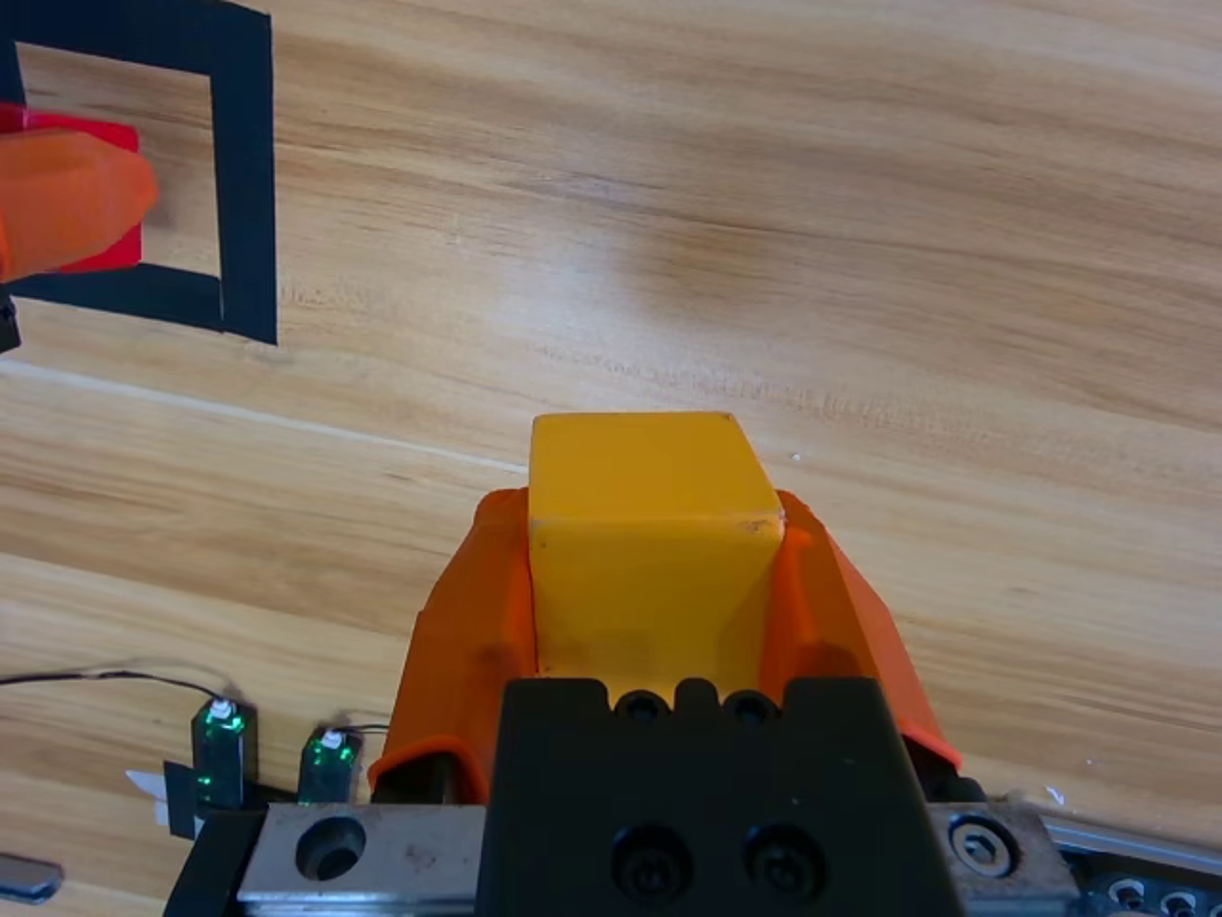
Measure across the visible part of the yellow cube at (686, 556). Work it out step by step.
Real size ≈ 3.9 cm
Opposite edges: (531, 556), (772, 556)
Apparent size = 772 − 531 = 241 px
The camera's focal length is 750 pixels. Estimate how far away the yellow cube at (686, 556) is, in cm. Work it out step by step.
Depth = focal length × real size ÷ apparent size = 750 × 3.9 ÷ 241 = 12.1 cm
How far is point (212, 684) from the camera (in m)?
0.340
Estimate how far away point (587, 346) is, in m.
0.251
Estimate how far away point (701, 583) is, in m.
0.123
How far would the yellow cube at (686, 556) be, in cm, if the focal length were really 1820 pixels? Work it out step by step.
Depth = focal length × real size ÷ apparent size = 1820 × 3.9 ÷ 241 = 29.5 cm
